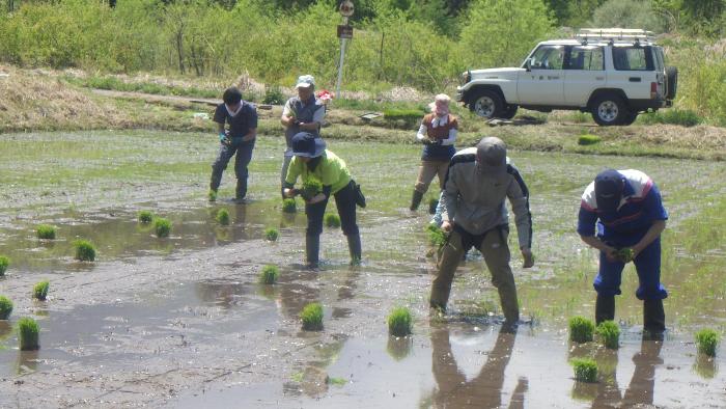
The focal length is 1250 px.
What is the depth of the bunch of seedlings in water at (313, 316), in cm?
957.8
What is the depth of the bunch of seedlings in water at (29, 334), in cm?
864.1
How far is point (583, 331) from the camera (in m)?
9.414
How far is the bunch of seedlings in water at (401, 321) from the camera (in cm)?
946.1
